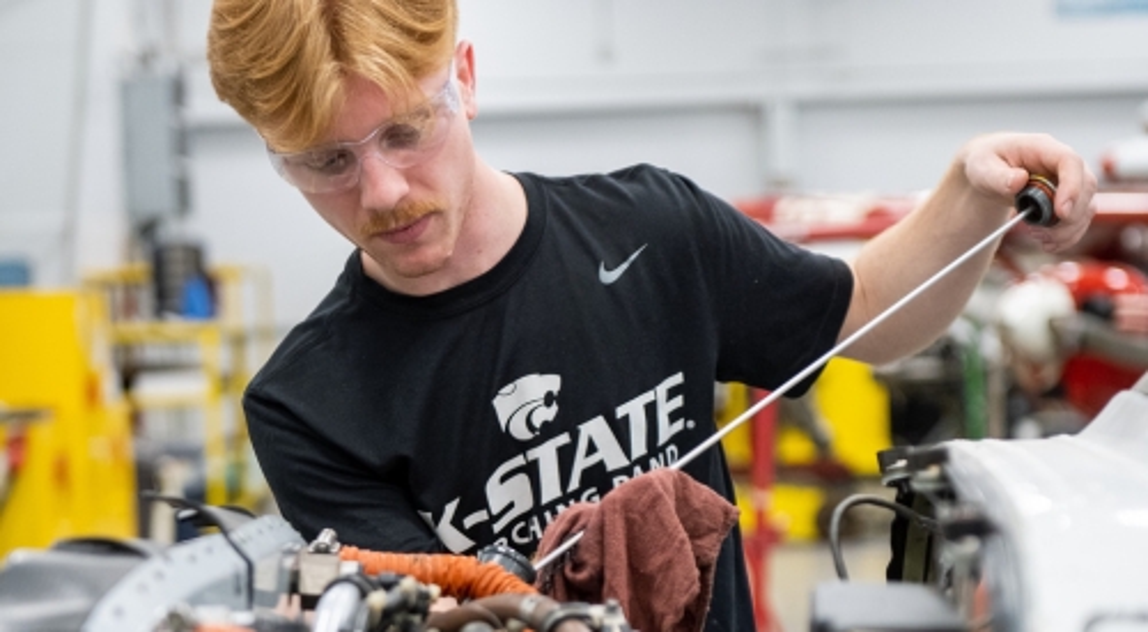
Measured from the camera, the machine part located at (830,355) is 1.8 m away.
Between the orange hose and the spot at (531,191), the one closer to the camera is the orange hose.
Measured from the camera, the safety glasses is 1.7 m away.
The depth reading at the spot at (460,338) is 1.8 m.
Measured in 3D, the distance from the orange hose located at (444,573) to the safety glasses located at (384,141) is 0.4 m.
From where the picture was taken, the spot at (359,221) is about 1.7 m away.
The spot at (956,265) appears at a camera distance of 1.8 m.
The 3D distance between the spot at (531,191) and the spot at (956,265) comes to 0.4 m.
